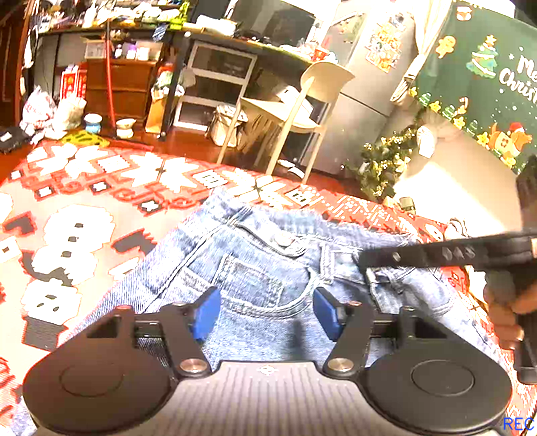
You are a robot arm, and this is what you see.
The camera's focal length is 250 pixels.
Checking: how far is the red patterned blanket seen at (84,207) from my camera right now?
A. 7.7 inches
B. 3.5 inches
A. 7.7 inches
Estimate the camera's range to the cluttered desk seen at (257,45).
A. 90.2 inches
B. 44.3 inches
B. 44.3 inches
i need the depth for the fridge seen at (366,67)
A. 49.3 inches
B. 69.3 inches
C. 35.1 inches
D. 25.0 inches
A. 49.3 inches
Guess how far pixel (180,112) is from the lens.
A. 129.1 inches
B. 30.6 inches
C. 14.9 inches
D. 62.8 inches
D. 62.8 inches
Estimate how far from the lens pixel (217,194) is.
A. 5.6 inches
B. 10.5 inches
B. 10.5 inches
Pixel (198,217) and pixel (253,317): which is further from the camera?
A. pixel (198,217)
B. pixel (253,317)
A. pixel (198,217)
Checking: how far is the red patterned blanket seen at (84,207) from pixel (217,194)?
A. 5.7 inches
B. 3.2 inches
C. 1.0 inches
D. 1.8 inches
A. 5.7 inches
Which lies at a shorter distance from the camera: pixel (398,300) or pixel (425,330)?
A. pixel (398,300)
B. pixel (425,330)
B. pixel (425,330)
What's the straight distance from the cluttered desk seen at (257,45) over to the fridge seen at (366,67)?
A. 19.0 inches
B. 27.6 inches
B. 27.6 inches
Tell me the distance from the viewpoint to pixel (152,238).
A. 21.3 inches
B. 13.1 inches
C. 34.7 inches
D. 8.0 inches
D. 8.0 inches
